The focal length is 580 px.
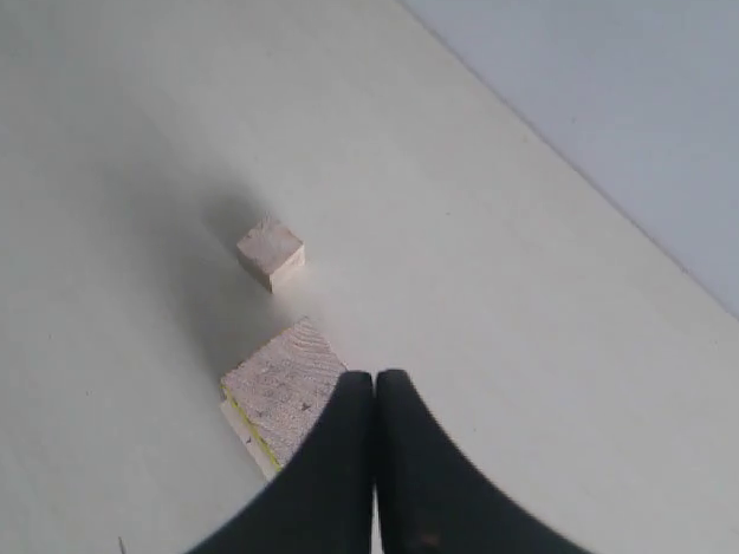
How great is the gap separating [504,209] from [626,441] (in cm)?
21.3

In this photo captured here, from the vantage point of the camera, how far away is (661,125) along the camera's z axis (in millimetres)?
446

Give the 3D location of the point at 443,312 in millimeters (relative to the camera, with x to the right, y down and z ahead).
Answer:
(62, 30, 488)

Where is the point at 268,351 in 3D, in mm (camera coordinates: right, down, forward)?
(-47, 35, 273)

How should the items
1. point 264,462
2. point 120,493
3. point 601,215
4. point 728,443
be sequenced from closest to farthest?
point 264,462 < point 120,493 < point 728,443 < point 601,215

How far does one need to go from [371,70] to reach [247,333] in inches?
11.44

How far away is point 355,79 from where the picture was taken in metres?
0.570

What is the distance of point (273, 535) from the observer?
0.066 metres

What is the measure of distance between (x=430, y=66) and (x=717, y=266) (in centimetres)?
31.7

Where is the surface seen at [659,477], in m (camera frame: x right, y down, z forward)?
(0.219, 0.151, 0.453)

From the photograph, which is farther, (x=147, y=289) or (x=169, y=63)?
(x=169, y=63)

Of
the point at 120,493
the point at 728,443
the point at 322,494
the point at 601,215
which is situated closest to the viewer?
the point at 322,494

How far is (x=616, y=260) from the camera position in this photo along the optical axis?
516 mm

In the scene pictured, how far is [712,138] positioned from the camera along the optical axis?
41.8 cm

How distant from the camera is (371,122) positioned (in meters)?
0.552

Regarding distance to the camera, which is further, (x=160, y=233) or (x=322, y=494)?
(x=160, y=233)

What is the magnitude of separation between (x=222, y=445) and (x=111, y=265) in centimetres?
17.8

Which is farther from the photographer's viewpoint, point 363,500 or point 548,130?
point 548,130

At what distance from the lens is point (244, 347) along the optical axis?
1.537 feet

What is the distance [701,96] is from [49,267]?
51.5cm

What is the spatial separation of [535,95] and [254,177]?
0.877ft

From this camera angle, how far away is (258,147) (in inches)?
21.09

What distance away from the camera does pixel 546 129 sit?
0.546m
